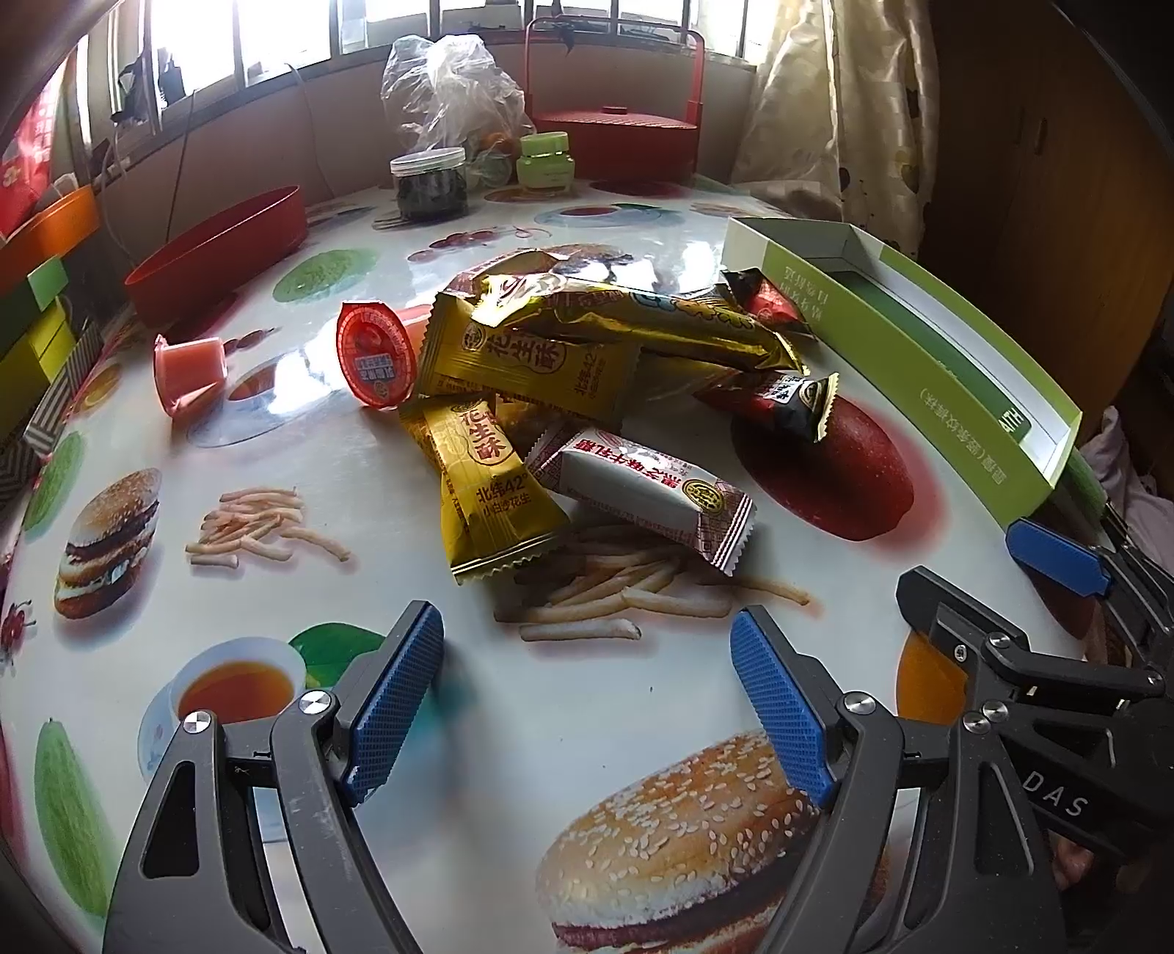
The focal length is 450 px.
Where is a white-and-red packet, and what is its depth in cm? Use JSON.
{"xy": [646, 492], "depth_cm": 12.8}
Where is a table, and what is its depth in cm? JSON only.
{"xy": [411, 453], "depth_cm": 15.9}
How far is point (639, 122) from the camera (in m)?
0.382
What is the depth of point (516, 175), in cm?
41.0
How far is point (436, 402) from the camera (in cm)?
15.9
